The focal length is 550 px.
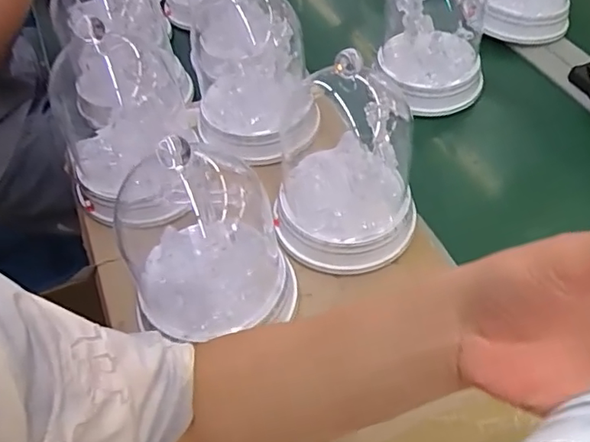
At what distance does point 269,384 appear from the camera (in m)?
0.35

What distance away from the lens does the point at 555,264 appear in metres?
0.21

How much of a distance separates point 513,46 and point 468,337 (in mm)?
694

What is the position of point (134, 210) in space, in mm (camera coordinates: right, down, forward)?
(-167, -11, 584)

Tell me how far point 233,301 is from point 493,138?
0.62m

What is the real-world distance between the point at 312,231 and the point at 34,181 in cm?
69.2

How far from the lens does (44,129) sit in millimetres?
987

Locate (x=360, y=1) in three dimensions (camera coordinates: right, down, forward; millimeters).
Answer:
(133, -446, 1107)

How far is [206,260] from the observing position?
1.696ft

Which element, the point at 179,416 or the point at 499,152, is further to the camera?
the point at 499,152

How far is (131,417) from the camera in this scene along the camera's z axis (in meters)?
0.32

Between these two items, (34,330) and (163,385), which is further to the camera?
(163,385)

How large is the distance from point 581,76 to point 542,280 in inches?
25.25

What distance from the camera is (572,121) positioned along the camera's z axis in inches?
33.66

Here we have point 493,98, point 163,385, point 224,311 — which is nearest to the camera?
point 163,385

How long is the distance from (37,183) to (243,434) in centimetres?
82.3

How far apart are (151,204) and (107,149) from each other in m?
0.09

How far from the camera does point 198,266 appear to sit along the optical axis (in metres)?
0.52

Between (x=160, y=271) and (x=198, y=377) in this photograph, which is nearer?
(x=198, y=377)

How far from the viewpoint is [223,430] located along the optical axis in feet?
1.23

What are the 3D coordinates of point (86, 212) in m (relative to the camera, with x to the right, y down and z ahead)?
(-0.229, -0.009, 0.620)

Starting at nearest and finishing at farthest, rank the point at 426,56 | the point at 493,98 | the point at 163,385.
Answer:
the point at 163,385, the point at 426,56, the point at 493,98

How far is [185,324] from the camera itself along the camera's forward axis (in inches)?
19.71
